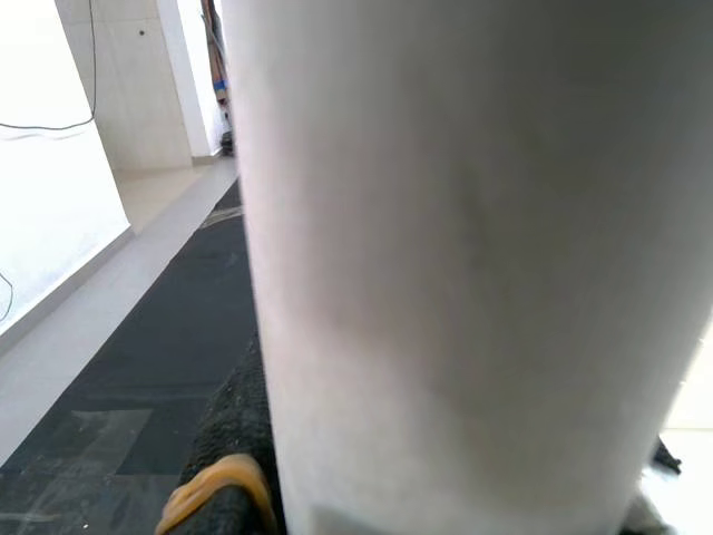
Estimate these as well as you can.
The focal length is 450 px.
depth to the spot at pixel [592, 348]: 51 millimetres
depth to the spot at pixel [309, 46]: 44 millimetres
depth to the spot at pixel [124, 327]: 393 millimetres
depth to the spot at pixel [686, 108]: 43 millimetres
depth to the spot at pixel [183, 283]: 451 millimetres
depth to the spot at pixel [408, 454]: 57 millimetres
